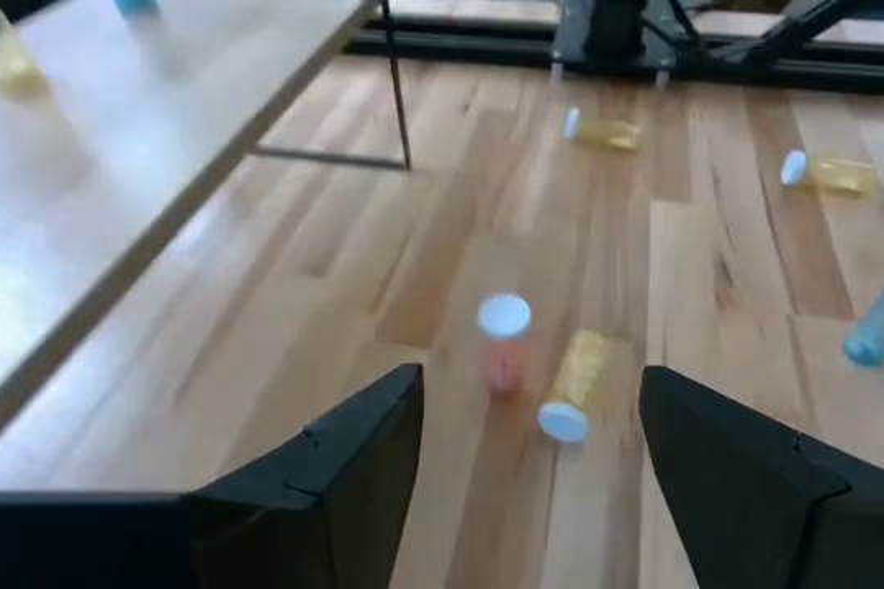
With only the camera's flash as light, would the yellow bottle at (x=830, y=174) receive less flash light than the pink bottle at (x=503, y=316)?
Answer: Yes.
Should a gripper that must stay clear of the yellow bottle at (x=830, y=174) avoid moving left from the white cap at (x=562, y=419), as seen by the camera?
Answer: No.
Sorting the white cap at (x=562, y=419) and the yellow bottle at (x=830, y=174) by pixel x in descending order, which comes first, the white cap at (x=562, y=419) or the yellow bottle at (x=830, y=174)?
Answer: The yellow bottle.
